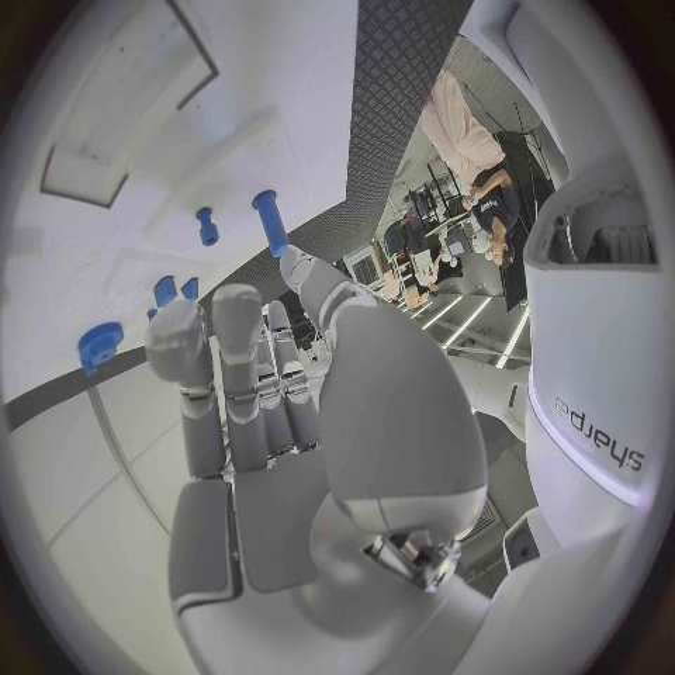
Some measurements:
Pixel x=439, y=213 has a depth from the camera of 211.2 centimetres.
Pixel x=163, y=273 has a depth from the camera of 12.8 centimetres.
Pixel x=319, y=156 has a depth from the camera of 12.7 centimetres.
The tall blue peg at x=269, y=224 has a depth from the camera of 13.4 centimetres.
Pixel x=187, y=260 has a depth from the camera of 14.0 centimetres.
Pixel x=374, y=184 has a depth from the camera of 22.3 centimetres.
